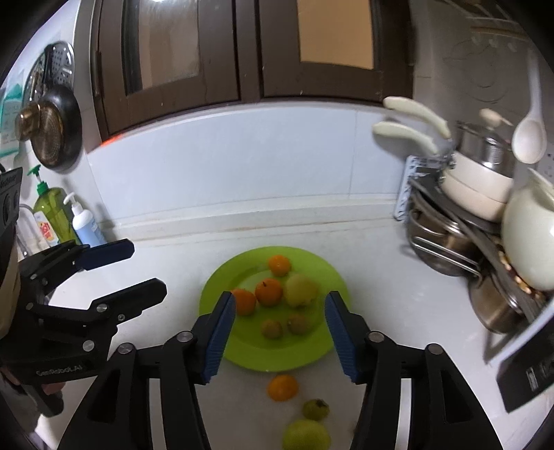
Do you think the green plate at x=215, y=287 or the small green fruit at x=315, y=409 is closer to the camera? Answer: The small green fruit is the nearer one.
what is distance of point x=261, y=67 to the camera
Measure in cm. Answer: The camera is 32.3cm from point x=261, y=67.
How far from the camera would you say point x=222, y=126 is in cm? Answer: That's 33.6cm.
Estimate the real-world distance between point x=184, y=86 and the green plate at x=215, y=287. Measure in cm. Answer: They're about 40.1cm apart.
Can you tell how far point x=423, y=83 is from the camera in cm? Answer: Close to 30.1cm.
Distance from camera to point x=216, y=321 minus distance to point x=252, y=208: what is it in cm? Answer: That's about -35.3cm.
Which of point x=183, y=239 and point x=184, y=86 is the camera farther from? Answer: Point x=183, y=239, I'd say.
